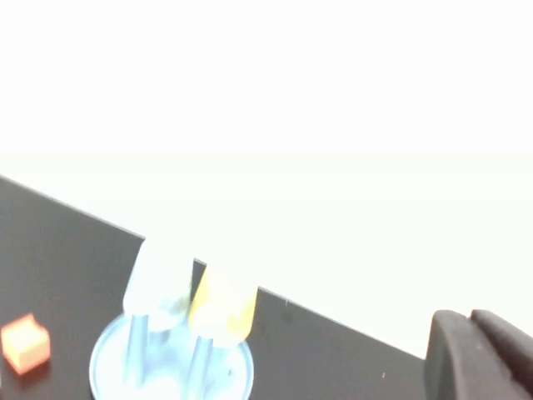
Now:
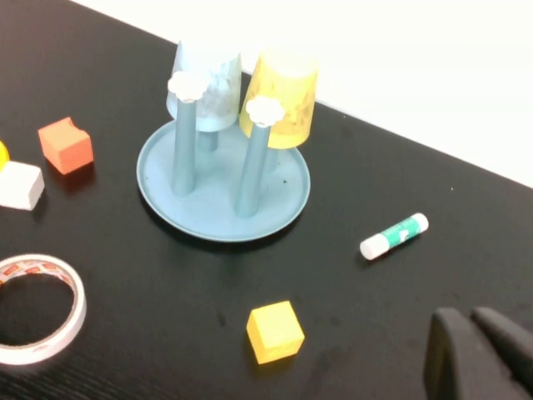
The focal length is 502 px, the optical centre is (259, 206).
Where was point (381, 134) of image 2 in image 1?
[318, 320]
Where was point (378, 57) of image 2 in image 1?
[312, 255]
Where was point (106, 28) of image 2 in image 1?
[74, 224]
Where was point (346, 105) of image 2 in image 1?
[287, 292]
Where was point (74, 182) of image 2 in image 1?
[28, 379]
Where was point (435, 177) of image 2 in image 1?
[367, 364]
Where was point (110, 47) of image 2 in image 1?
[76, 241]
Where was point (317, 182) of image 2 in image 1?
[260, 371]
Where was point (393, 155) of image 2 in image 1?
[329, 341]
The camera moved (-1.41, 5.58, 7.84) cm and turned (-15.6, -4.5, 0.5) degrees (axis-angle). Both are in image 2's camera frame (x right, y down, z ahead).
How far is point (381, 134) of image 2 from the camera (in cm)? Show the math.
In image 1: (318, 320)
Lens distortion: small
With the camera's turn undone = (318, 320) rotated by (15.6, 4.5, -0.5) degrees = (357, 181)
Parallax in y = 181 - 134 = 47 px
Pixels from centre = 181 - 206 = -25 px
Depth = (focal length × move down - pixels from centre × move ahead) / parallax = (502 × 5.58 - (-25) × 7.84) / 47 = (2801.16 - (-196)) / 47 = 2997.16 / 47 = 63.8 cm
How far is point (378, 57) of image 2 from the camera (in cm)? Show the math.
In image 1: (312, 255)
Lens distortion: small
With the camera's turn undone = (312, 255) rotated by (15.6, 4.5, -0.5) degrees = (353, 116)
Parallax in y = 116 - 57 = 59 px
Pixels from centre = 116 - 206 = -90 px
Depth = (focal length × move down - pixels from centre × move ahead) / parallax = (502 × 5.58 - (-90) × 7.84) / 59 = (2801.16 - (-705.6)) / 59 = 3506.76 / 59 = 59.4 cm
